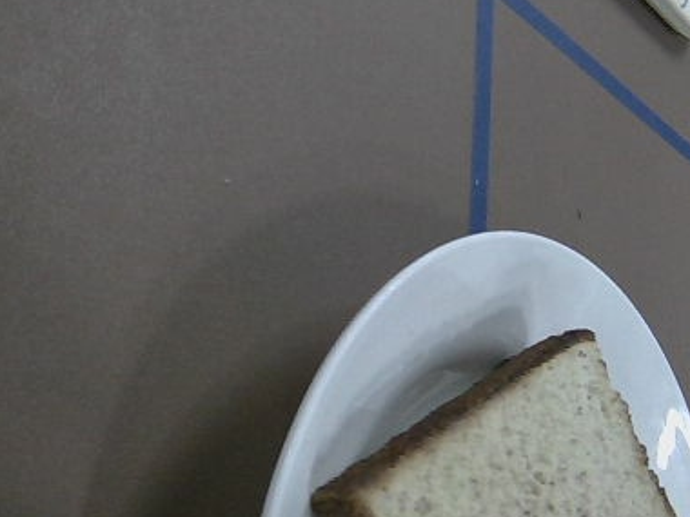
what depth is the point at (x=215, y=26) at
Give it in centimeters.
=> ~22.8 cm.
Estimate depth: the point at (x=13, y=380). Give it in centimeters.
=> ~17.1 cm.
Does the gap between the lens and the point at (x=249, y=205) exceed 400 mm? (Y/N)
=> N.
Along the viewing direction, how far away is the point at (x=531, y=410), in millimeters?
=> ~218 mm.
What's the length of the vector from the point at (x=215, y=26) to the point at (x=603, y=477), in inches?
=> ~6.3 in.
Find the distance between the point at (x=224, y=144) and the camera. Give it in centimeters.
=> ~22.2 cm.
